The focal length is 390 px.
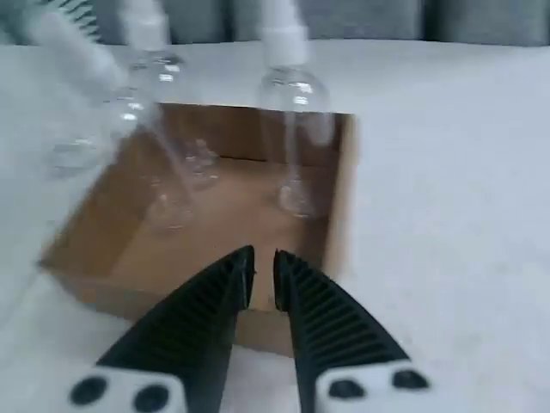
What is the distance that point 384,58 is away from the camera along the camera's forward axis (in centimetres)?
43.9

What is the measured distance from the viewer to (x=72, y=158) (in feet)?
1.290

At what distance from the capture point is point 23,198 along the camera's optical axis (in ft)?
1.183

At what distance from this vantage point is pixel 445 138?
1.115 ft

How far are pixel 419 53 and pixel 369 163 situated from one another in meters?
0.188

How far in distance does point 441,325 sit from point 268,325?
0.108 m

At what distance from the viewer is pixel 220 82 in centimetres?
45.9

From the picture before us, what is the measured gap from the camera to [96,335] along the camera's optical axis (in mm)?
253

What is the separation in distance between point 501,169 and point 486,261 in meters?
0.095

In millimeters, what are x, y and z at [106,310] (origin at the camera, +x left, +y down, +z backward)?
(104, 70, -251)

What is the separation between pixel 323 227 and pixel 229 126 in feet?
0.354

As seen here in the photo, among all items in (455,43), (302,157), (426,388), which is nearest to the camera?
(426,388)

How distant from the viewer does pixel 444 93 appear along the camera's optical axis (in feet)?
1.264

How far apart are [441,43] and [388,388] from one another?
18.18 inches

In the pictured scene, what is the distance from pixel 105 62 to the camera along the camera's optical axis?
19.8cm

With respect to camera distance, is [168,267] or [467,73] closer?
[168,267]

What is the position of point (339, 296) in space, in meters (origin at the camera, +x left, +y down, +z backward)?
(-0.019, 0.027, -0.108)

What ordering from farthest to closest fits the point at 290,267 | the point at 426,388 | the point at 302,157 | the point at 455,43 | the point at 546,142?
the point at 455,43, the point at 546,142, the point at 302,157, the point at 290,267, the point at 426,388

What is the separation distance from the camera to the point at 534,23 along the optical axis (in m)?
0.378

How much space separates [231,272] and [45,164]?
1.137ft

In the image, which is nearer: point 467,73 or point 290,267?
point 290,267

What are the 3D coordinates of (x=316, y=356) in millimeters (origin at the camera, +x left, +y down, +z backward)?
(-10, 35, -87)
